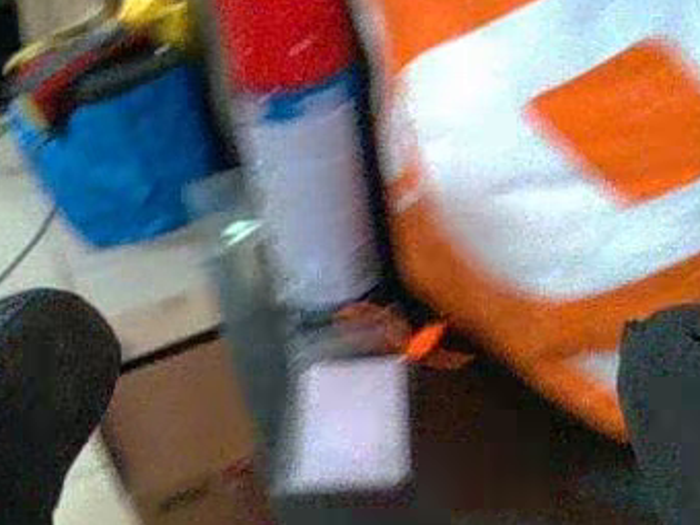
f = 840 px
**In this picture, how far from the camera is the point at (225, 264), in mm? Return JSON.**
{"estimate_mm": 598}

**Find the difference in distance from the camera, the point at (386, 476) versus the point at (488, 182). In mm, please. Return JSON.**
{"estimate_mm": 65}

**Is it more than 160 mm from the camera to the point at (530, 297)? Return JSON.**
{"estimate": true}

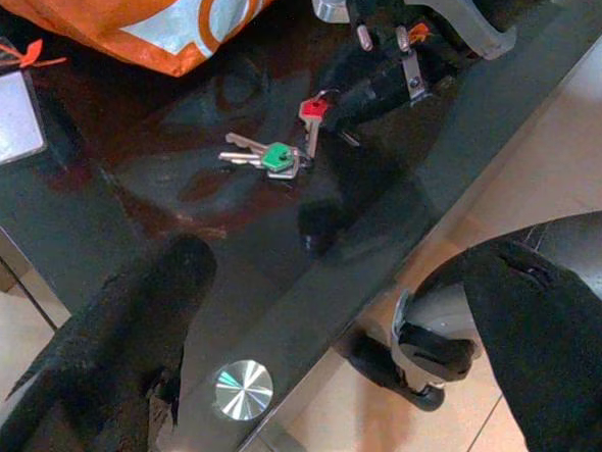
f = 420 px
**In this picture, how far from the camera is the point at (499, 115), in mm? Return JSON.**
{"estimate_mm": 304}

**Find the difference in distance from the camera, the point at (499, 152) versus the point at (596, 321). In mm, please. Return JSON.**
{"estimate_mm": 226}

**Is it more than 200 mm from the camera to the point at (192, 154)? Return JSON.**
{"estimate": true}

